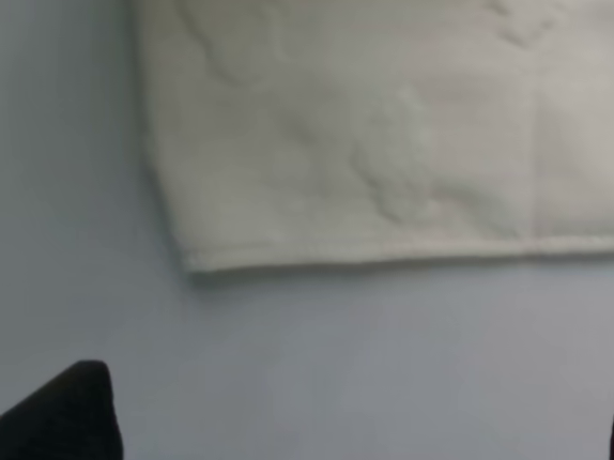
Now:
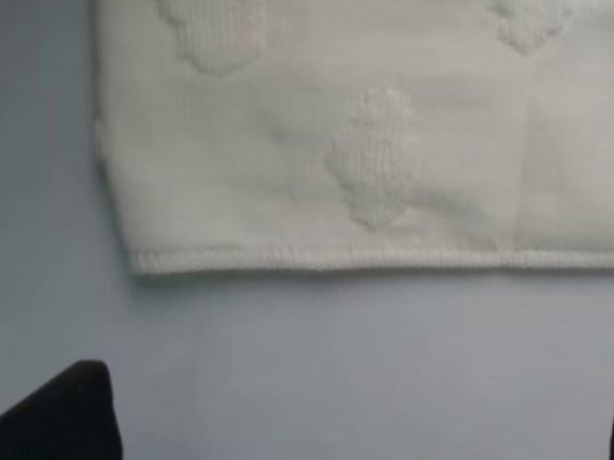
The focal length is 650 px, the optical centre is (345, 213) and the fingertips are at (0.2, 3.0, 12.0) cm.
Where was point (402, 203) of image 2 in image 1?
[425, 196]
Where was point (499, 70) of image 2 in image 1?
[499, 63]
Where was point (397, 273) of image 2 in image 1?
[426, 263]
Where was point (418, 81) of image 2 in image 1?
[427, 81]
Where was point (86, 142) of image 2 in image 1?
[136, 153]
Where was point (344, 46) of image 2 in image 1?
[356, 52]
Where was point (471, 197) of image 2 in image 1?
[487, 187]
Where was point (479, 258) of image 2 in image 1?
[502, 246]
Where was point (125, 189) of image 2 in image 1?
[173, 194]
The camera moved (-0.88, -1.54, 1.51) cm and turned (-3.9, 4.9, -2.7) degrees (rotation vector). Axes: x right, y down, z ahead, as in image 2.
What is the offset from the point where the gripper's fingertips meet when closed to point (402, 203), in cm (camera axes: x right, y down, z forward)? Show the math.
In image 1: (425, 196)
Lens distortion: small
With the camera's turn undone = (425, 196) rotated by (3.9, -4.9, 2.7) degrees = (371, 154)
Disparity in y = 154 - 203 = -49 px
Pixels from centre = 154 - 213 = -59 px
Depth = (focal length · move down - pixels from centre · move ahead) / disparity = (650 · (-1.54) - (-59) · 1.51) / (-49) = (-1001 - (-89.09)) / (-49) = -911.91 / (-49) = 18.6 cm
Right of the camera = (x - centre x) · depth / focal length = (402 - 345) · 18.6 / 650 = 1.6 cm
Down from the camera = (y - centre y) · depth / focal length = (203 - 213) · 18.6 / 650 = -0.3 cm
From the fingertips = (right, down, depth) - fingertips = (1.6, -0.3, 18.6) - (0.2, 3.0, 12.0) = (1.4, -3.3, 6.6) cm
Between the fingers? no
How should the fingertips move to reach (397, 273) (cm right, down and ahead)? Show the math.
In image 1: (426, 263)
Lens distortion: small
With the camera's turn undone = (426, 263) rotated by (3.9, -4.9, 2.7) degrees = (368, 221)
Disparity in y = 221 - 273 = -52 px
Pixels from centre = 221 - 213 = 8 px
Depth = (focal length · move down - pixels from centre · move ahead) / disparity = (650 · (-1.54) - 8 · 1.51) / (-52) = (-1001 - 12.08) / (-52) = -1013.08 / (-52) = 19.5 cm
Right of the camera = (x - centre x) · depth / focal length = (397 - 345) · 19.5 / 650 = 1.6 cm
Down from the camera = (y - centre y) · depth / focal length = (273 - 213) · 19.5 / 650 = 1.8 cm
From the fingertips = (right, down, depth) - fingertips = (1.6, 1.8, 19.5) - (0.2, 3.0, 12.0) = (1.4, -1.2, 7.5) cm
Between the fingers? no
